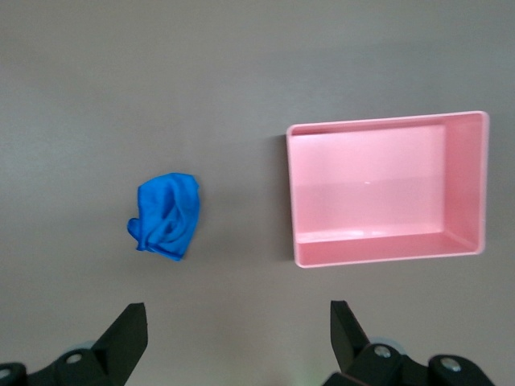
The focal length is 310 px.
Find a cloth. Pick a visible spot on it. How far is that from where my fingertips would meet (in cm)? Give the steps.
Where the fingertips would meet: at (238, 307), depth ~ 16.4 cm
Cloth: at (169, 201), depth ~ 57.6 cm
Ahead = object depth - fingertip depth = 57.6 - 16.4 = 41.2 cm
Right of the fingertips ~ -15.6 cm
Down from the fingertips ~ -4.6 cm
Total distance = sqrt(ahead**2 + right**2 + down**2) = sqrt(41.2**2 + (-15.6)**2 + (-4.6)**2) = 44.3 cm
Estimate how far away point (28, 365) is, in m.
0.665
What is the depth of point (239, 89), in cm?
57.5
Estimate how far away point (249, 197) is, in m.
0.608
